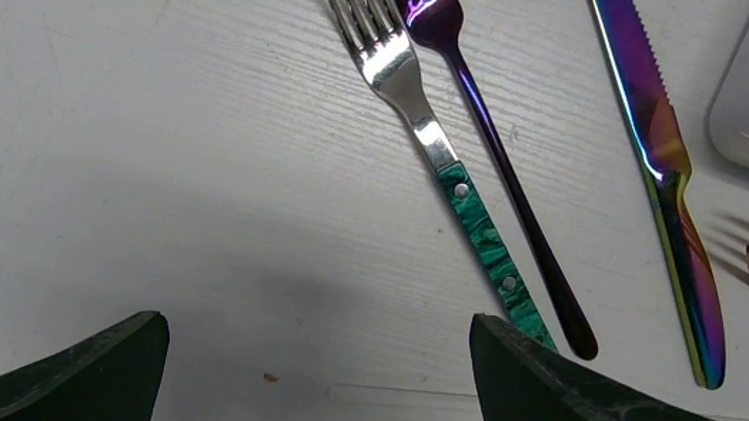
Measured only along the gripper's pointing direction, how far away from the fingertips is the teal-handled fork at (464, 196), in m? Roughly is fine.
0.09
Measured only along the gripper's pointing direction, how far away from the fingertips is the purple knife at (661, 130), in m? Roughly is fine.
0.12
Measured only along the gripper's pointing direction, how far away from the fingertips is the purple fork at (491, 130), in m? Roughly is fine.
0.11
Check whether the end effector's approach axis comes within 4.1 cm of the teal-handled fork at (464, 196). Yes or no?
no
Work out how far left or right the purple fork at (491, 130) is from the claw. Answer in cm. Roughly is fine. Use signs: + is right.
7
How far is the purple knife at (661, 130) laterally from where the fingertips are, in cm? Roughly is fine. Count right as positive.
15
